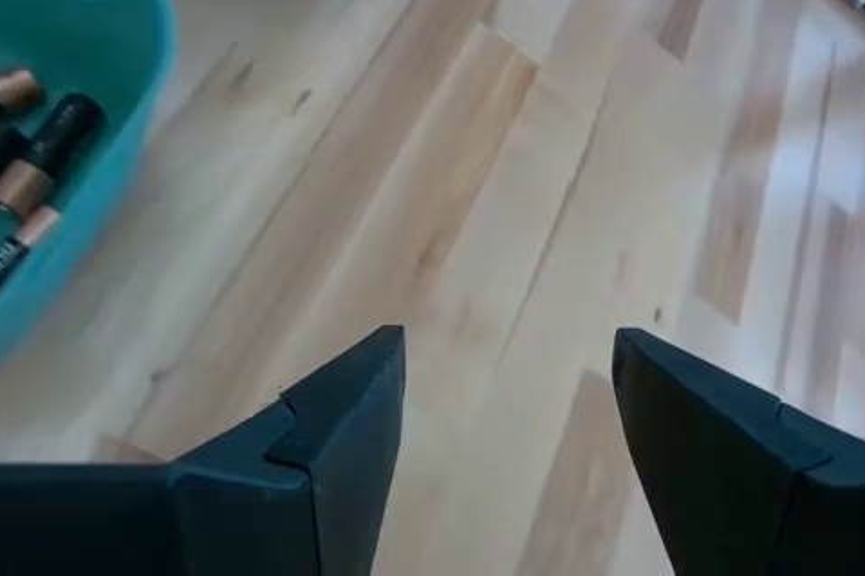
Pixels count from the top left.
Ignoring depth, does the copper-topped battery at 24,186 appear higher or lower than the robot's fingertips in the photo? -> Higher.
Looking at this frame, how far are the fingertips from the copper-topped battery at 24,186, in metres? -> 0.187 metres.
